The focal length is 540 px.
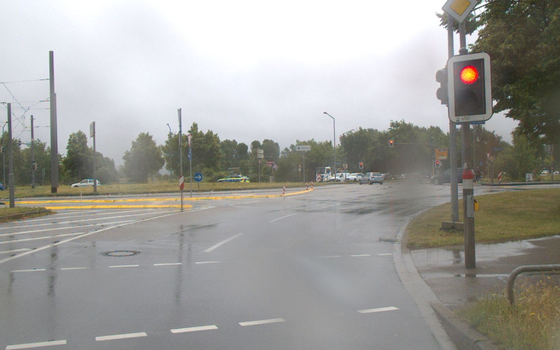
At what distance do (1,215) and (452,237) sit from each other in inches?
503

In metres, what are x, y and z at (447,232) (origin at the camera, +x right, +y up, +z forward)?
(3.84, -1.25, 12.51)

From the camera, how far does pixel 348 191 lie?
3345cm

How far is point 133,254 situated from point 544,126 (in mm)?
21646

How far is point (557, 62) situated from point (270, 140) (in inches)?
1264

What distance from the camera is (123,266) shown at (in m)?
8.61

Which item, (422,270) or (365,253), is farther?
(365,253)

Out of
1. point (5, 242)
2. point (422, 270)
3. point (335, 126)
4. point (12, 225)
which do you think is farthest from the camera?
point (335, 126)

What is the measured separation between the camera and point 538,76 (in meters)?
15.7

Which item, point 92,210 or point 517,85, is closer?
point 517,85

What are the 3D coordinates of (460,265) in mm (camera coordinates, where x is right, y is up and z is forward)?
(2862, -1368, 8642)

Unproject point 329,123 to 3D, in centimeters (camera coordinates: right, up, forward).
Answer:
(416, 416, 4549)

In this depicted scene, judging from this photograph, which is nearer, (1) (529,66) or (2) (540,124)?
(1) (529,66)

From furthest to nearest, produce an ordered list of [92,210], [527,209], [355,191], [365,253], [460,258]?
[355,191]
[92,210]
[527,209]
[365,253]
[460,258]

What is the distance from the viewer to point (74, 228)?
14.4 metres

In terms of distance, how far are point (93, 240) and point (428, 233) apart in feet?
24.8

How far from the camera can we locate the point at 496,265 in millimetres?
8704

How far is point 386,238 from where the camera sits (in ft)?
41.5

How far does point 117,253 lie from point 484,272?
630 cm

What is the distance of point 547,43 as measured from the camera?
1563cm

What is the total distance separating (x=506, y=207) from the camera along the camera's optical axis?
19945mm

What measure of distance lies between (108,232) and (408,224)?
299 inches

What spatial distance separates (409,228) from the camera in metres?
13.4
